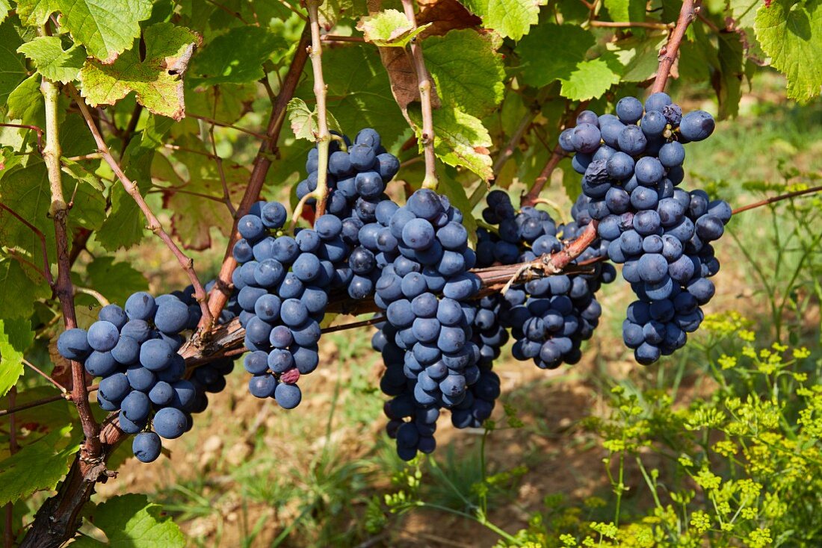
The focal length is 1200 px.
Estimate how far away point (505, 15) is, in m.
0.76
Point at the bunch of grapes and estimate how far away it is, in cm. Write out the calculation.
Pixel: (426, 315)
Opposite edges: (426, 189), (426, 450)
Apparent size = 450 − 189 = 261 px
Real size ≈ 15.3 cm
Distance from the camera = focal length × real size / apparent size = 1200 × 15.3 / 261 = 70.3 cm
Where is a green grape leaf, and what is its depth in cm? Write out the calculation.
Pixel: (145, 72)
Opposite edges: (84, 96), (198, 39)
Apparent size = √((198 − 84)² + (96 − 39)²) = 127 px
Real size ≈ 7.7 cm
Distance from the camera = focal length × real size / apparent size = 1200 × 7.7 / 127 = 72.8 cm
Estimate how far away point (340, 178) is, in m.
0.73
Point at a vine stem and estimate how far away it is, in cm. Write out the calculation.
Pixel: (63, 272)
Opposite edges: (43, 78), (90, 472)
Apparent size = √((90 − 43)² + (472 − 78)²) = 397 px
Real size ≈ 23.4 cm
Distance from the camera = focal length × real size / apparent size = 1200 × 23.4 / 397 = 70.7 cm
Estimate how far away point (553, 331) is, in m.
0.81
